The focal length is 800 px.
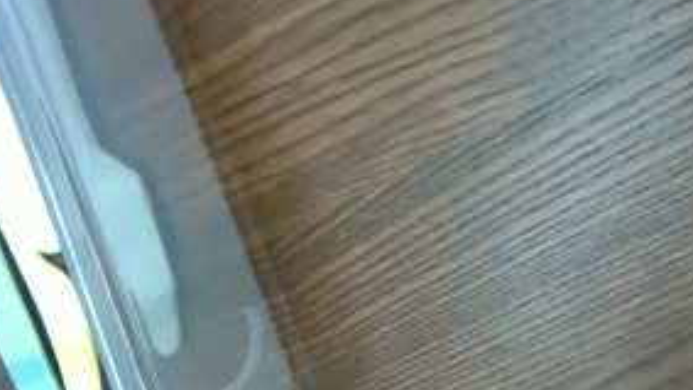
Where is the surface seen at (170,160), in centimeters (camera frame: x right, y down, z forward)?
(-6.5, -1.2, 32.4)

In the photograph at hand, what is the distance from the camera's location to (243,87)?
314 mm

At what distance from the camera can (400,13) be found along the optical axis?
0.946 feet

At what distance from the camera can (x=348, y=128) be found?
0.296m

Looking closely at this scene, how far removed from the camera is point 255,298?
12.19 inches

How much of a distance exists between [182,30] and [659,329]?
0.684 ft

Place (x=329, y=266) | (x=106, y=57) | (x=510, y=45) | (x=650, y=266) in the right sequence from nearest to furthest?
(x=650, y=266) < (x=510, y=45) < (x=329, y=266) < (x=106, y=57)

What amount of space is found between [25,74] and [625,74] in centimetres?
17.6

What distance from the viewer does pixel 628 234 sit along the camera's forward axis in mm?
253

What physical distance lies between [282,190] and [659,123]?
139mm

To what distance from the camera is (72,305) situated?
0.334m

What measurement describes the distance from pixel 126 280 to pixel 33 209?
49 millimetres

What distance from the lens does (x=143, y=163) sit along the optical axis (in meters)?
0.329

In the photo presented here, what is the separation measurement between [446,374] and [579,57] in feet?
0.389

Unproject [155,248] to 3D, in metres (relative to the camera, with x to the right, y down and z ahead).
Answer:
(-0.070, 0.021, 0.321)

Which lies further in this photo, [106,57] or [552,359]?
[106,57]

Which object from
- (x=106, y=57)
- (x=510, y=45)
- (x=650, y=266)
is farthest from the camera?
(x=106, y=57)

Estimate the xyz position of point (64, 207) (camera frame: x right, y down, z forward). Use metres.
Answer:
(-0.072, 0.004, 0.226)

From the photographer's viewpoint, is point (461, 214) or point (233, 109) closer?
point (461, 214)

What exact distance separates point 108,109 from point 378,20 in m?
0.115

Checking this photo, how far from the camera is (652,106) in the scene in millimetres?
250

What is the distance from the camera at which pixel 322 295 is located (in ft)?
0.984
